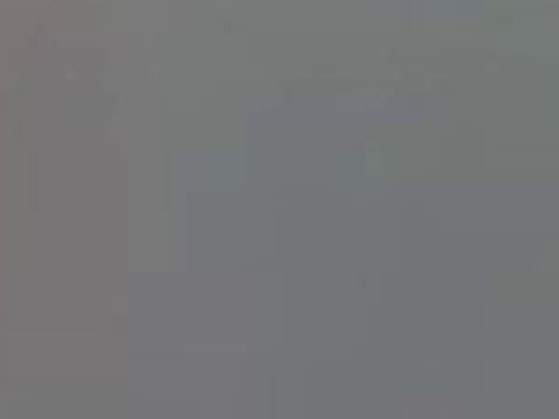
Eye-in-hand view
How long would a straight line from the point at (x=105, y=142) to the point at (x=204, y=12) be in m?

0.024 metres

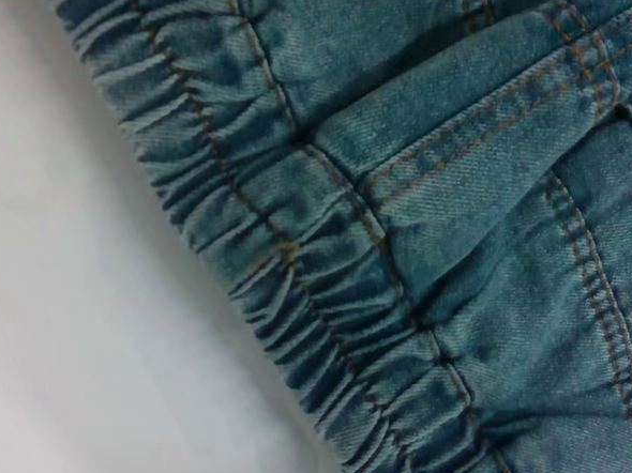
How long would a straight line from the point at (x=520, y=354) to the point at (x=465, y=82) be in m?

0.089 metres

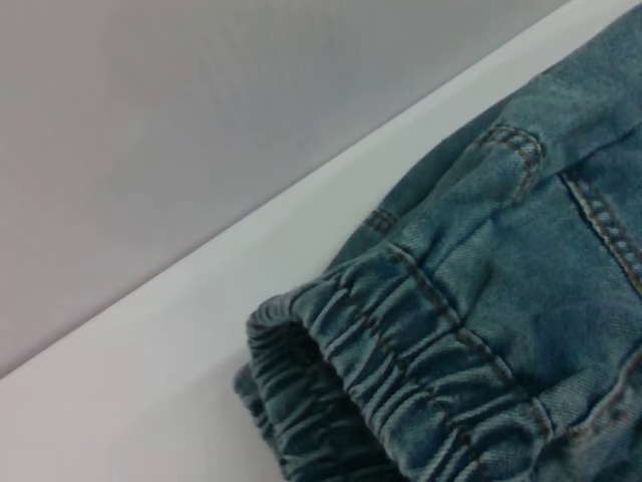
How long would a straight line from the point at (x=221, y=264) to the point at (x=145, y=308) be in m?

0.043 metres

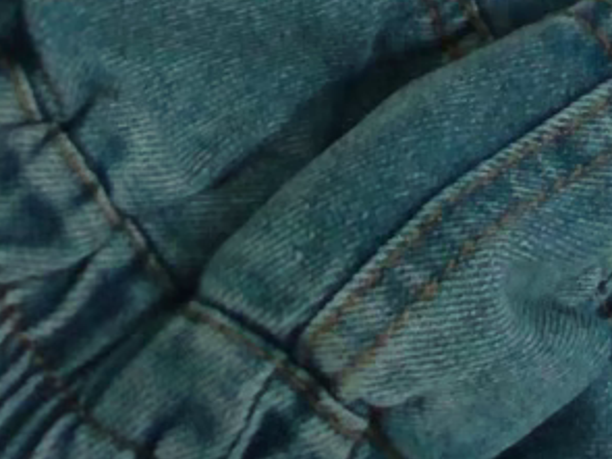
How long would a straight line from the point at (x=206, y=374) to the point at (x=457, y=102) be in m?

0.061 metres

